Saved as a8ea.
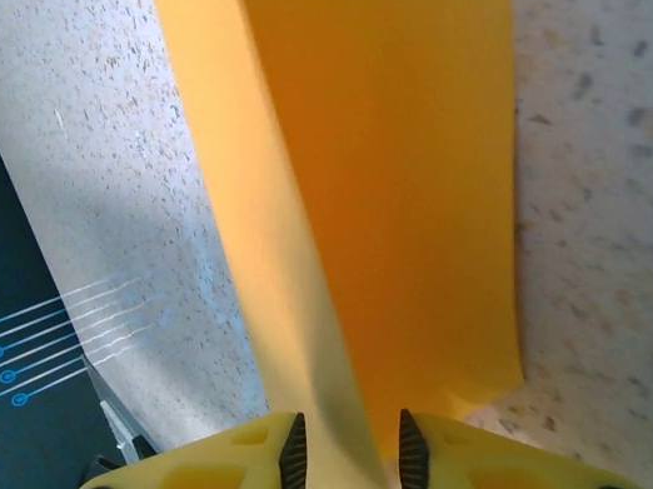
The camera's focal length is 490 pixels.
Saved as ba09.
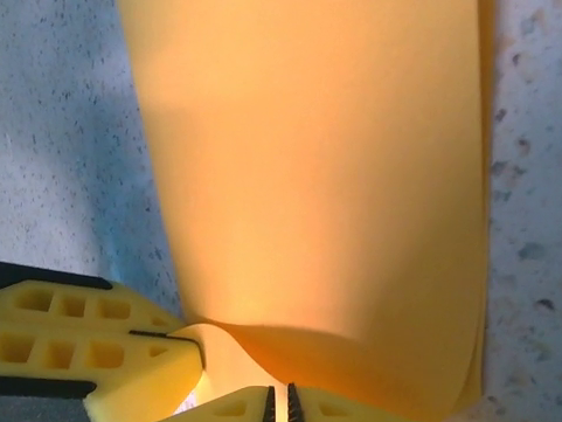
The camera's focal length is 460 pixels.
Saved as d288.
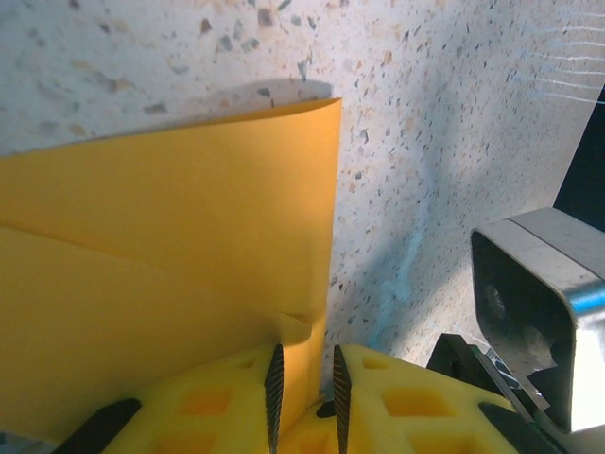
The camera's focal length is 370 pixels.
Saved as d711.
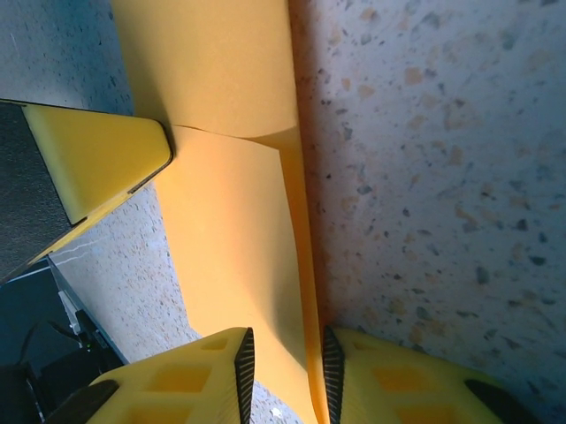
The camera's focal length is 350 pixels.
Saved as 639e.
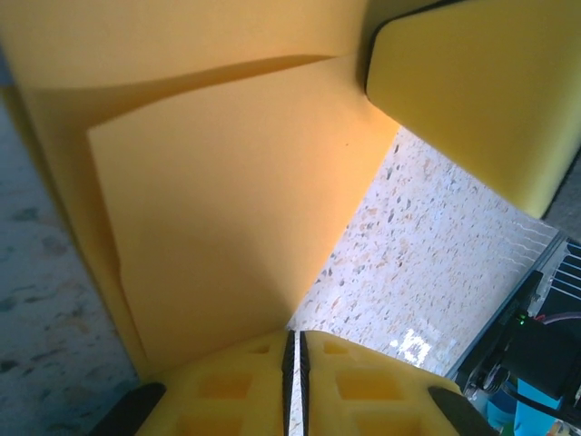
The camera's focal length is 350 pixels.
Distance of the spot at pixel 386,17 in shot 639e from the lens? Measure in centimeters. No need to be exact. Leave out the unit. 7
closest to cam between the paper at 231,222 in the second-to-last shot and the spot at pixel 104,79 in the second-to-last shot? paper at 231,222 in the second-to-last shot
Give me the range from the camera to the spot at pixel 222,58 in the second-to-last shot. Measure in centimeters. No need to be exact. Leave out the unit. 9
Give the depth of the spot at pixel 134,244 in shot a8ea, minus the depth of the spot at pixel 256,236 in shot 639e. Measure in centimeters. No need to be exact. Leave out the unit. 19
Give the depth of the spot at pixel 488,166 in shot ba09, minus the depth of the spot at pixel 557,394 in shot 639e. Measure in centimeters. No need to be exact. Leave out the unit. -26
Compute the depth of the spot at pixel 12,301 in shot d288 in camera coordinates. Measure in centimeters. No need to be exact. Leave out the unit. 5
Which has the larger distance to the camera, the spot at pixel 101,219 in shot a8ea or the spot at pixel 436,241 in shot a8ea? spot at pixel 101,219 in shot a8ea
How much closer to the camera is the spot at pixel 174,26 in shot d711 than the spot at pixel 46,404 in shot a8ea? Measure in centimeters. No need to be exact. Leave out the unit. 57
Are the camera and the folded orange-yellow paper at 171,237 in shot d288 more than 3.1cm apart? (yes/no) Yes
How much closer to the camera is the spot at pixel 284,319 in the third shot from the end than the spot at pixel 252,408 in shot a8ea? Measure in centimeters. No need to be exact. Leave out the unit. 12
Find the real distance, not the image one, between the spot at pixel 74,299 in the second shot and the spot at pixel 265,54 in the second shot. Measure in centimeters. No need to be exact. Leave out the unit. 10
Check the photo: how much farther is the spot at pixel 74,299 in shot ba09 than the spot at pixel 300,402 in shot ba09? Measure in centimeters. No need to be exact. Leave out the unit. 7
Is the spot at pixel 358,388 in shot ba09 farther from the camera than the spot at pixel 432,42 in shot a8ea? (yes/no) Yes
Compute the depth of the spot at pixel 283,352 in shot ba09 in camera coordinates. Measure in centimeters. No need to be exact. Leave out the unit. 12
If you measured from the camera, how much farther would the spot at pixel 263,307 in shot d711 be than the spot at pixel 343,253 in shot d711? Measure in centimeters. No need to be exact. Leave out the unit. 3
